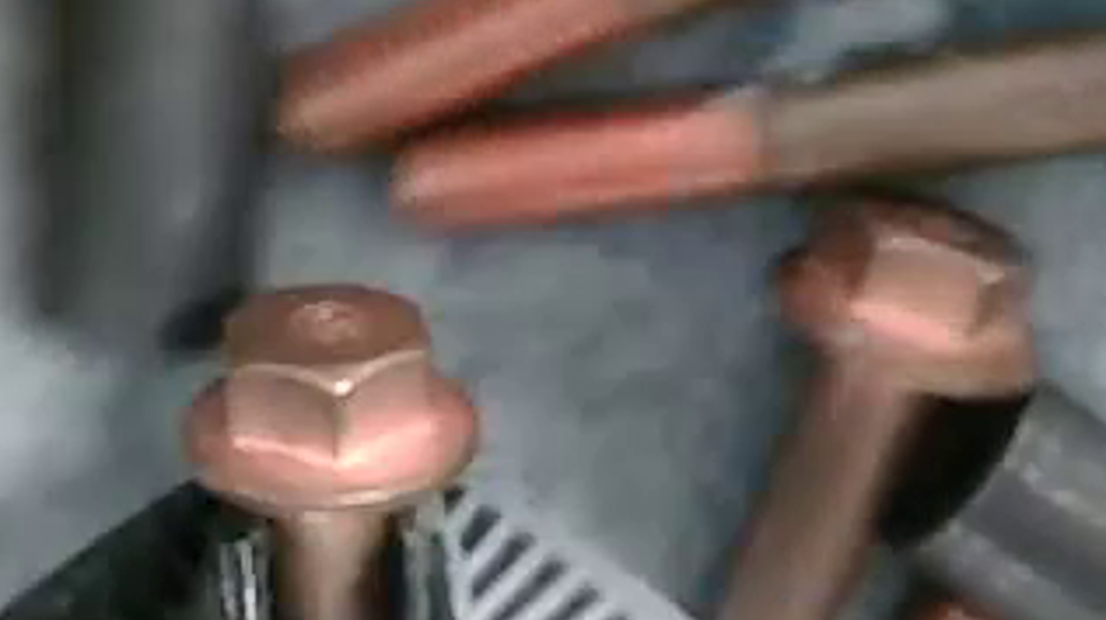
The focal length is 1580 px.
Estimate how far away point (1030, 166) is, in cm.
12.1
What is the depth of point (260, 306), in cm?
10.6
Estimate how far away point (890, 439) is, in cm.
11.9
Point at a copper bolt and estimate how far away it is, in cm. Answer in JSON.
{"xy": [904, 292], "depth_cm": 11.2}
